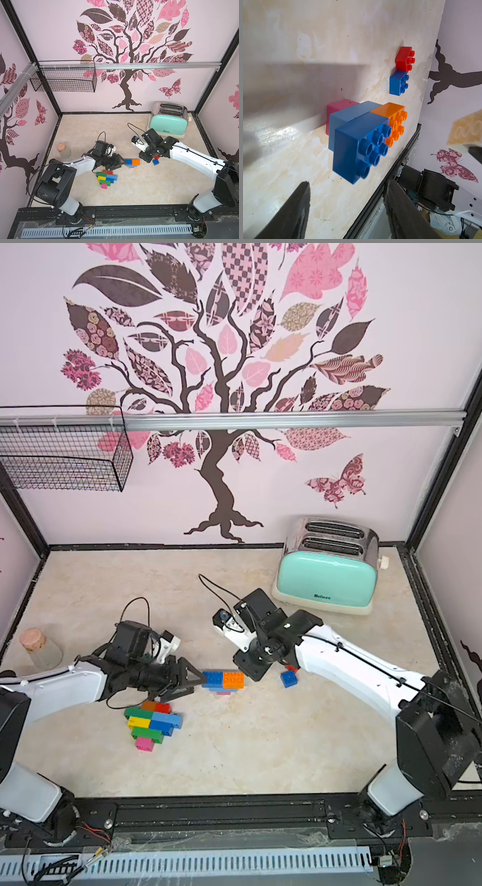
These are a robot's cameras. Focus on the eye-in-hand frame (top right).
**How far forward is the paler blue brick seen at x=351, y=115, measured from the fingertips along where the gripper points? Roughly is fine.**
About 4 centimetres

**what correction lines the end effector up with the paler blue brick seen at x=351, y=115? horizontal and vertical
Roughly is fine.**
Right 0 centimetres, up 3 centimetres

